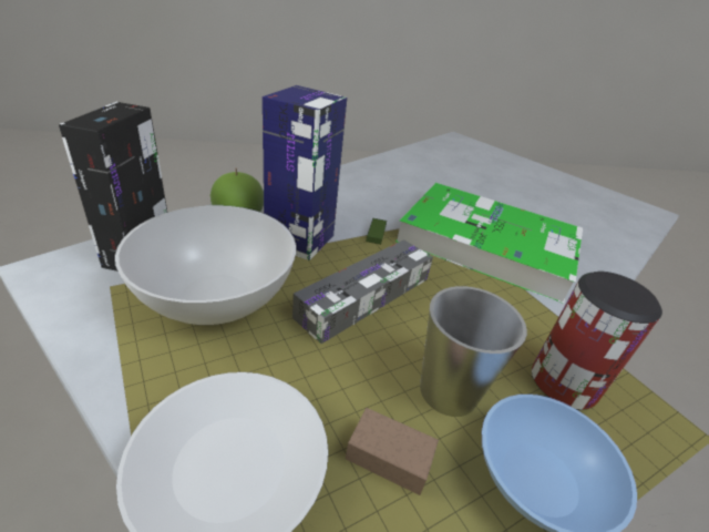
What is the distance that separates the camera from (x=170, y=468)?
0.31 meters

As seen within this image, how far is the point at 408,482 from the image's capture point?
31.7 cm

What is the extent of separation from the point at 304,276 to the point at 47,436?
3.249ft

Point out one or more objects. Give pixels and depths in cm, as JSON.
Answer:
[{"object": "plate", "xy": [224, 459], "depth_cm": 32.2}, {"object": "cup", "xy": [460, 364], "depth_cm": 33.0}, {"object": "block", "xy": [376, 231], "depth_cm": 60.5}, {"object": "box", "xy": [392, 450], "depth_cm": 32.1}]

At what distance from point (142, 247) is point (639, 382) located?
1.789 ft

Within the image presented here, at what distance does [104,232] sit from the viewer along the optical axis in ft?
1.50

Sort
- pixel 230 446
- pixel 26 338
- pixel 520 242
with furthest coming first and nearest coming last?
pixel 26 338
pixel 520 242
pixel 230 446

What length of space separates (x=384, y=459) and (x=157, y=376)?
0.22m

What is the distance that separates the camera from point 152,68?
96.26 inches

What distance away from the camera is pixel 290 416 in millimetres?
347

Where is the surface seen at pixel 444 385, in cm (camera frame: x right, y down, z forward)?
(7.6, 10.1, 35.5)

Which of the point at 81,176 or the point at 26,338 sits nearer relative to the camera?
the point at 81,176

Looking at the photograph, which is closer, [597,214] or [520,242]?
[520,242]

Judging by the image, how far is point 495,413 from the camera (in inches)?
13.78

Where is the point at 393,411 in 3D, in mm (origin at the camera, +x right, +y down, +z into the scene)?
(35, 131, 378)

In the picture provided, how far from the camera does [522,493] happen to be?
12.84 inches

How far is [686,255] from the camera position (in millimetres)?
2213

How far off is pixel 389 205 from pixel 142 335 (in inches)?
16.76
